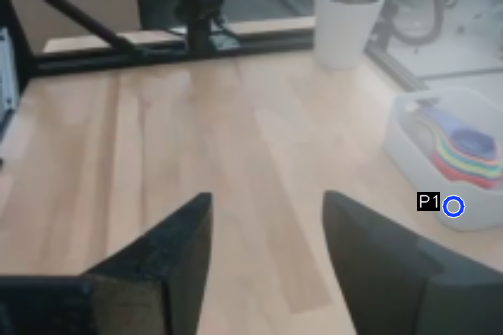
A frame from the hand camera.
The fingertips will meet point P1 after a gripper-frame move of 25.1 cm to the right, 15.2 cm down and 25.7 cm forward.
